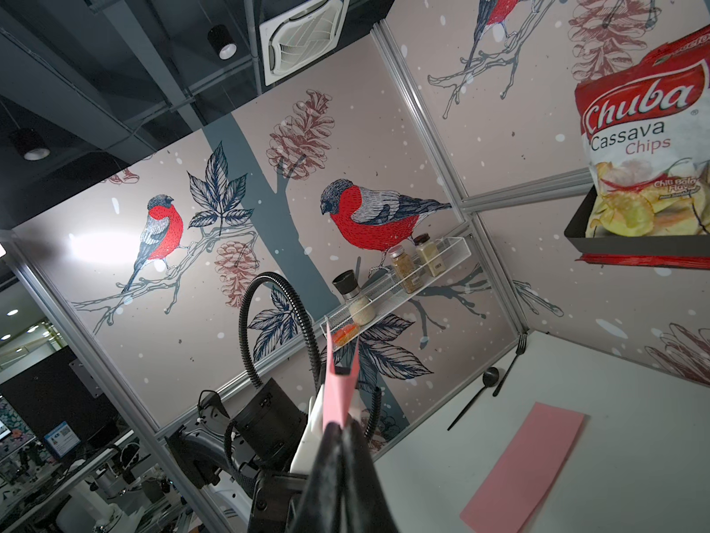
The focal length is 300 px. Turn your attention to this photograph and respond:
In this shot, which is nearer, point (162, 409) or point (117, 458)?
point (162, 409)

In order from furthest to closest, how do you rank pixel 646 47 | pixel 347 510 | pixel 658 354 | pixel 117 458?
pixel 117 458 → pixel 658 354 → pixel 646 47 → pixel 347 510

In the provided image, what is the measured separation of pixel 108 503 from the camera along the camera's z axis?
1.087 meters

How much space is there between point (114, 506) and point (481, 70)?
178.7 cm

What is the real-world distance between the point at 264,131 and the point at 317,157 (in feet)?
0.496

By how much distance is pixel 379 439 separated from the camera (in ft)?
2.970

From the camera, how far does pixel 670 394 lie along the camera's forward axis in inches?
23.54

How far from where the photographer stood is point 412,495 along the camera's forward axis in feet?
2.220

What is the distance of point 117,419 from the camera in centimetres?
84.2

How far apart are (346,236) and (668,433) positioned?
72.4 cm

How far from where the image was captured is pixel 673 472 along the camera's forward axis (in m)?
0.499

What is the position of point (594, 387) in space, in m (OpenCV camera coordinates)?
(0.520, 0.245, 0.683)

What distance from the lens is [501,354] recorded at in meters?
0.960

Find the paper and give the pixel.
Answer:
(339, 392)

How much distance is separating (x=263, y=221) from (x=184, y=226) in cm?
19.6

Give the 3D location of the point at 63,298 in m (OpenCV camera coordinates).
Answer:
(-0.683, 0.070, 0.661)

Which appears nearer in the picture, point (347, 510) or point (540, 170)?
point (347, 510)

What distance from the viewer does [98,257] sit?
67.7 centimetres
